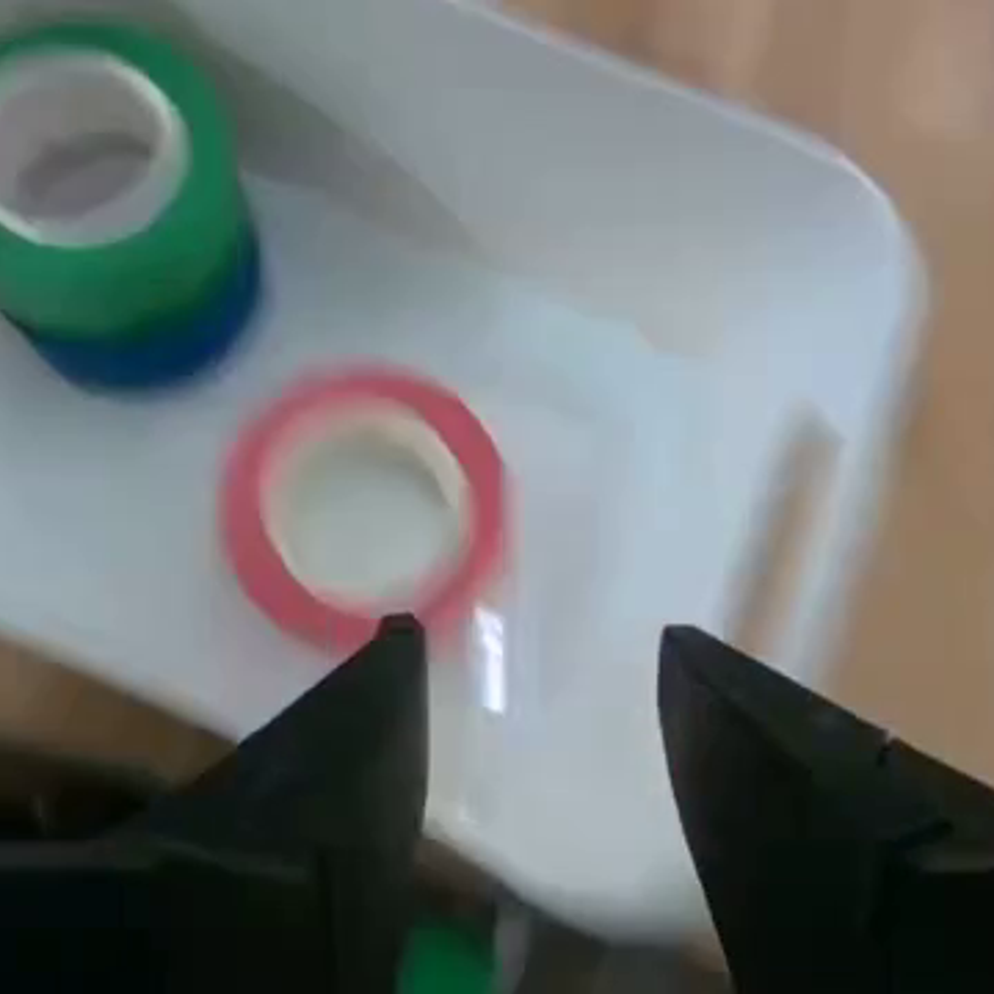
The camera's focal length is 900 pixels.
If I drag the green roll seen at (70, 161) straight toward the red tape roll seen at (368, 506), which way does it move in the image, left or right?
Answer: Right.
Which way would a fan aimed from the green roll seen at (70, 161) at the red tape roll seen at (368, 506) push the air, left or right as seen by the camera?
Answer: Right.
